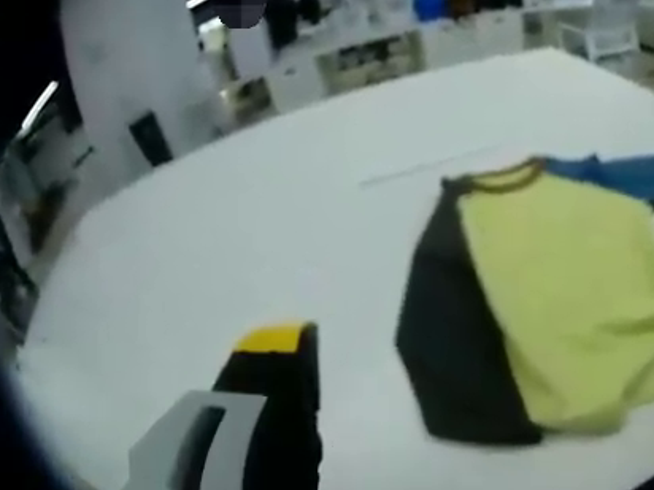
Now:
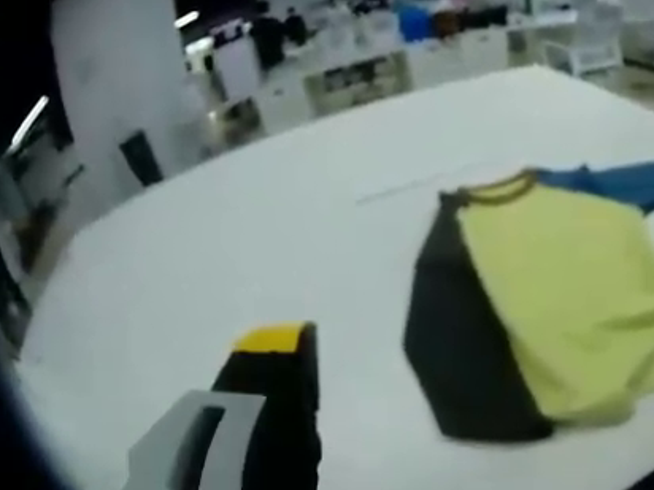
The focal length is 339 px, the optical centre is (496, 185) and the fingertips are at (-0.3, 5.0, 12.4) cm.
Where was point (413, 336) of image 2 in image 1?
[406, 333]
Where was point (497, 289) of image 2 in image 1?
[495, 285]
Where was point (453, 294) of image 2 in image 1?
[449, 288]
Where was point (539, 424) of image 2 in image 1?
[529, 430]
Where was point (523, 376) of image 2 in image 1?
[515, 381]
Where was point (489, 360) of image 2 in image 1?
[483, 360]
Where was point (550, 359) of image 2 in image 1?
[543, 364]
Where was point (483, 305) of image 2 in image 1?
[479, 302]
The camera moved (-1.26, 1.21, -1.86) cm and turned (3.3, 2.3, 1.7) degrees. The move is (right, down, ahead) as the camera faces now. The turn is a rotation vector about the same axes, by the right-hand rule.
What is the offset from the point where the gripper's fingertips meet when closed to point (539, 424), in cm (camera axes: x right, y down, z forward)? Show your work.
Same point in image 1: (529, 430)
Lens distortion: too large to triangulate
Depth by eye ≈ 23.6 cm
Right of the camera ≈ 3.7 cm
Down from the camera ≈ 20.6 cm
Offset = (right, down, depth) − fingertips = (3.7, 20.6, 23.6) − (-0.3, 5.0, 12.4) = (4.0, 15.6, 11.2) cm
If I closed now, would that point be between the fingertips? no
